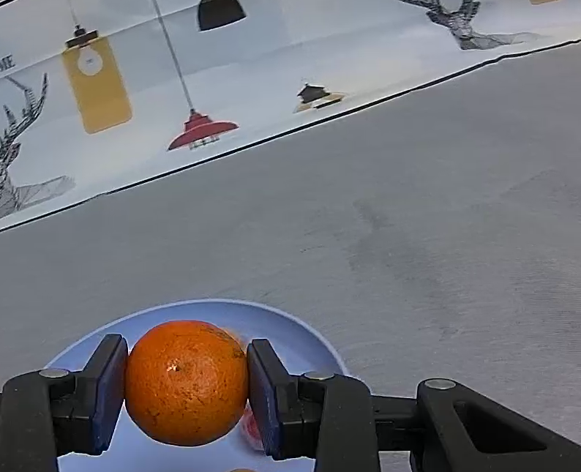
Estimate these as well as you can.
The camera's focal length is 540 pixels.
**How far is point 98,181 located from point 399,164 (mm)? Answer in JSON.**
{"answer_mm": 324}

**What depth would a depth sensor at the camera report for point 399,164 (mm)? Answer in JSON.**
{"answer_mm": 459}

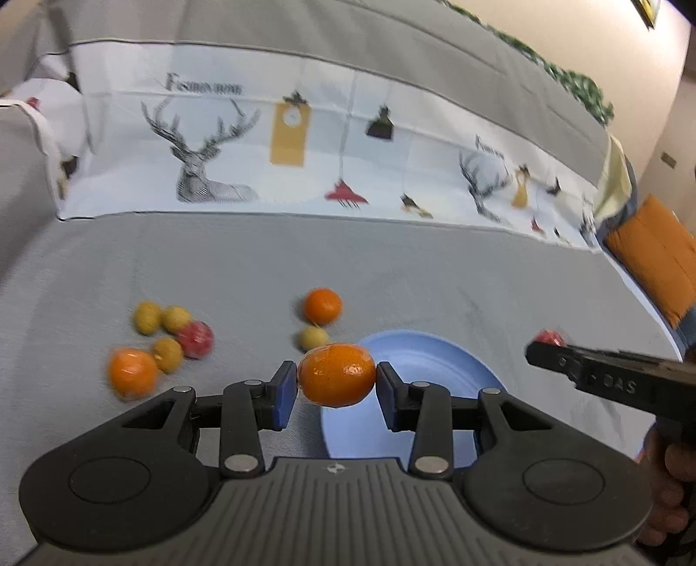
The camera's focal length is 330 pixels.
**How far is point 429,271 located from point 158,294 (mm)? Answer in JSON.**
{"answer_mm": 347}

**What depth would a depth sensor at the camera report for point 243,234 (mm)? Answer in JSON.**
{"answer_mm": 390}

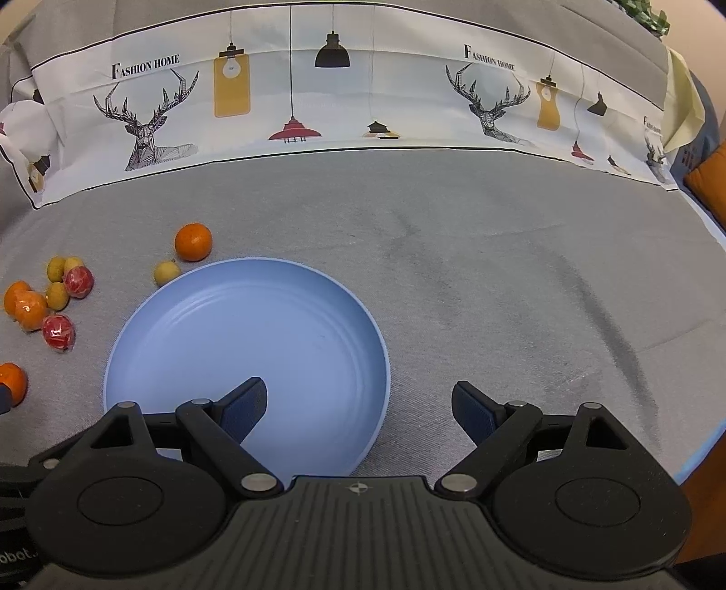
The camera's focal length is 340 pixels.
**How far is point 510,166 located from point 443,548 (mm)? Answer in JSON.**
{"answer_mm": 548}

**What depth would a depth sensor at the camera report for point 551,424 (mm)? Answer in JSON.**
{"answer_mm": 81}

